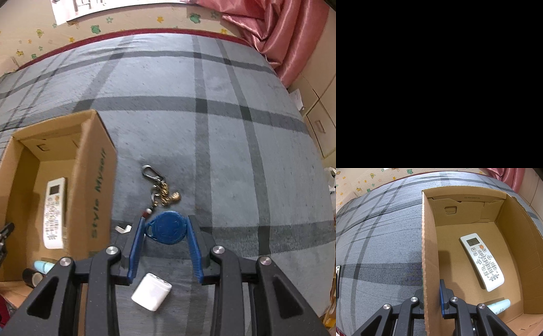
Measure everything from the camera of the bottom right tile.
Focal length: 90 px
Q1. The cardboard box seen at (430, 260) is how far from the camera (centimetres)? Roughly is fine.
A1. roughly 9 cm

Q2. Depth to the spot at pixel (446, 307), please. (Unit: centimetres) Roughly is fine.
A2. roughly 7 cm

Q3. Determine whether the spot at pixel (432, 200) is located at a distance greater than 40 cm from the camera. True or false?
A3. false

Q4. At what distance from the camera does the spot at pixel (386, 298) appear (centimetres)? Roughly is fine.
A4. roughly 15 cm

